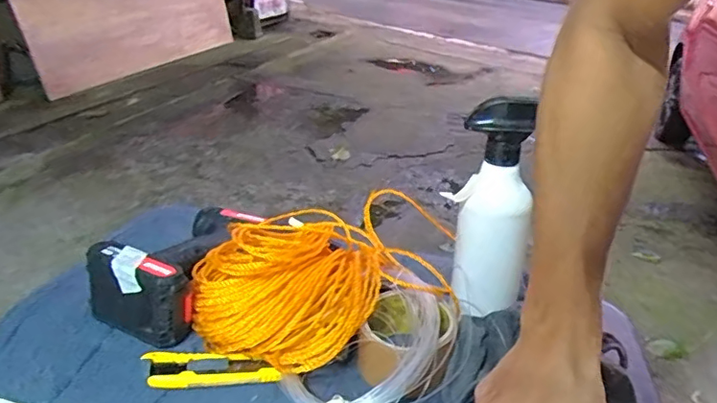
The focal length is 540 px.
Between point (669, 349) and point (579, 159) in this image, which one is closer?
point (579, 159)

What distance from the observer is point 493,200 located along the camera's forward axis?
504mm

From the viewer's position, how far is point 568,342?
35.0cm

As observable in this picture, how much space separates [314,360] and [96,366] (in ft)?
0.64

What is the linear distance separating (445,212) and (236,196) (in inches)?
41.37

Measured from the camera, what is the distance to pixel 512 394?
354 millimetres

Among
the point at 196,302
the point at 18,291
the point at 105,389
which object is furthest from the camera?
the point at 18,291

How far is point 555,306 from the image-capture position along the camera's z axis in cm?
35.9

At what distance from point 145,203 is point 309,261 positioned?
2.25 metres

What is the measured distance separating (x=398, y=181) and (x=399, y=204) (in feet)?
1.16

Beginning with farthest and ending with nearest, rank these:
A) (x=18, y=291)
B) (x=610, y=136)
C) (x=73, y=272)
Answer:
(x=18, y=291) → (x=73, y=272) → (x=610, y=136)

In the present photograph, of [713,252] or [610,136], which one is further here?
[713,252]

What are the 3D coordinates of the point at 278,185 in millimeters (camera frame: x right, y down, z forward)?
(-409, -81, 2785)

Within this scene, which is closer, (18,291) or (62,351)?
(62,351)

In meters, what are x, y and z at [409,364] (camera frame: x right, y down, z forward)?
(0.041, 0.130, 0.435)

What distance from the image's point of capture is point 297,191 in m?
2.75

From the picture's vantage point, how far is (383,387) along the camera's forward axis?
42.0cm

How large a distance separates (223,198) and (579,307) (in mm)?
2524

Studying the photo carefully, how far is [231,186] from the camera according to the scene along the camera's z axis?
2835 millimetres

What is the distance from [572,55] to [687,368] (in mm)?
1723

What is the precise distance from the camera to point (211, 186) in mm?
2816

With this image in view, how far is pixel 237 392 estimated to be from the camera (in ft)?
1.52

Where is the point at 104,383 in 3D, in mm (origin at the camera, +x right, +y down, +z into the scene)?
(-217, 155, 465)
